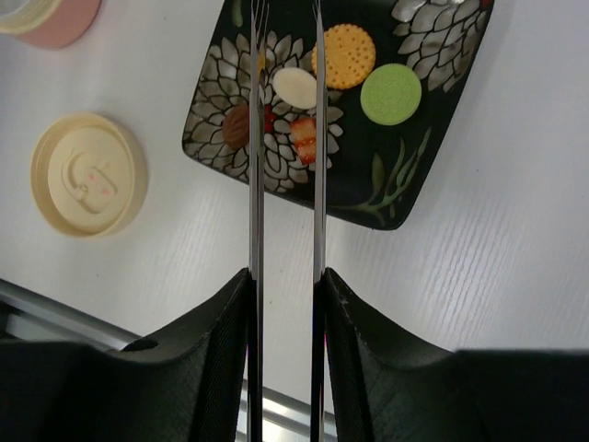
Input: Next, the distance between the food located at (294, 87) and the black plate located at (386, 205). Answer in cm. Format: JSON
Output: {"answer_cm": 11.5}
Input: Estimate the distance between the camera and the surface at (161, 182). Answer in cm. Format: JSON
Output: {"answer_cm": 33.1}
Input: Checking: how far is the black plate located at (386, 205) from my camera right now? Answer in cm. Format: JSON
Output: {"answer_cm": 26.5}
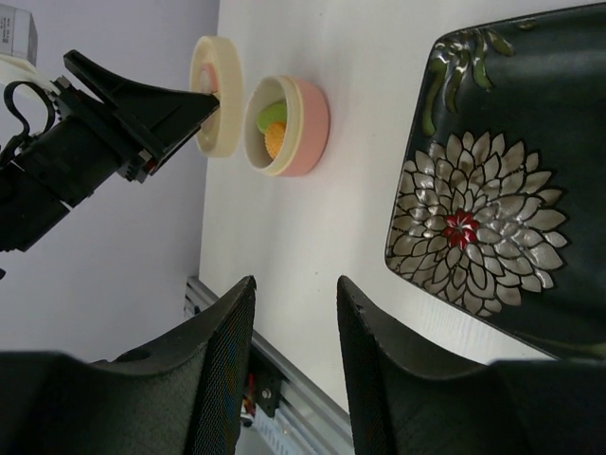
Input: Next, the distance between the white table located at (312, 238) and the lunch box located at (308, 128). Answer in cm. Format: JSON
Output: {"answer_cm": 12.8}
Input: Estimate the distance between the camera and the lunch box located at (308, 128). Answer in cm. Format: JSON
Output: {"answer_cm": 39.8}
Input: Checking: how far is the surface at (362, 300) from my camera right now? Answer in cm. Format: JSON
Output: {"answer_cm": 11.3}
